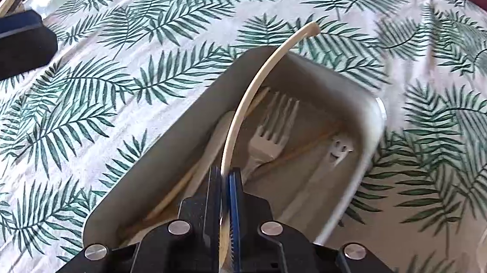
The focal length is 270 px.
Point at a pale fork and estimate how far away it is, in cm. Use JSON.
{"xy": [272, 133], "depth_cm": 22.2}
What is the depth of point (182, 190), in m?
0.201
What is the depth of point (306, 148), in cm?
21.1
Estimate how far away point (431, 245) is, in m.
0.145
